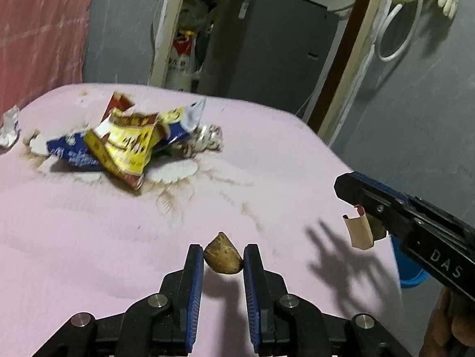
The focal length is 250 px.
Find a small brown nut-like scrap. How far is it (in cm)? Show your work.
Position in the image: (223, 258)
Edges: (211, 241), (235, 274)
Size in the image = sqrt((235 - 211)^2 + (274 - 241)^2) = 41 px
Actual size ≈ 2.0 cm
Depth = focal length * actual size / size in the image = 250 * 2.0 / 41 = 12.2 cm
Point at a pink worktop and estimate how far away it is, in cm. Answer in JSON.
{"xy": [63, 265], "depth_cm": 12.5}
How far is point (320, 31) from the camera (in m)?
1.040
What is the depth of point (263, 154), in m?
0.296
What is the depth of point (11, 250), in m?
0.116
